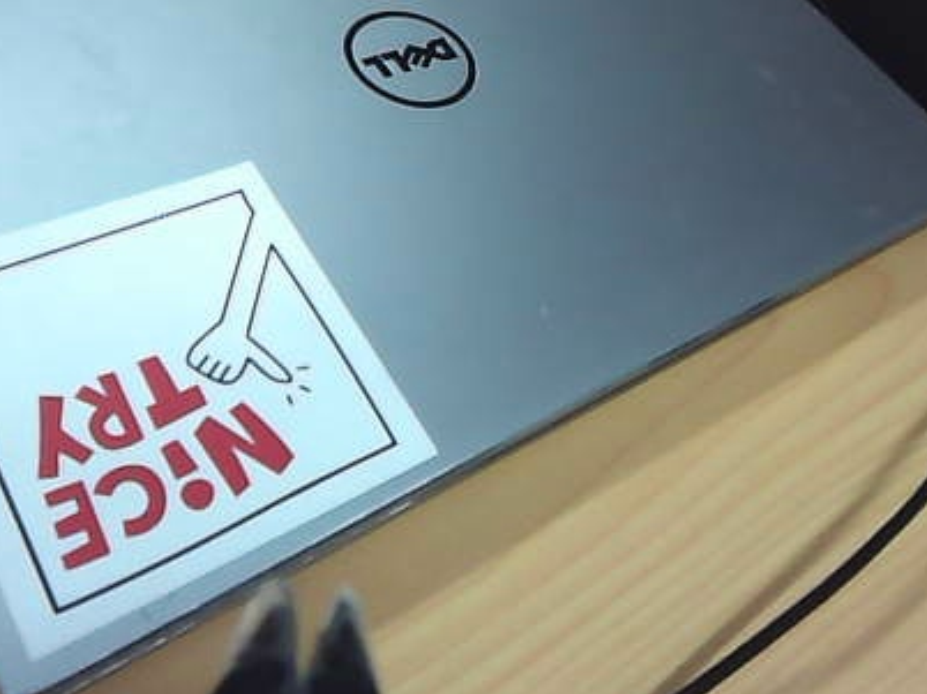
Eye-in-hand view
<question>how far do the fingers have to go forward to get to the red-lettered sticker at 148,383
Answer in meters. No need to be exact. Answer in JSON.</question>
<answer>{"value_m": 0.11}</answer>
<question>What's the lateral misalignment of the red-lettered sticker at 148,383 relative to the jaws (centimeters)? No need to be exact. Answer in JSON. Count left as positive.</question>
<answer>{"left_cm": 5}</answer>
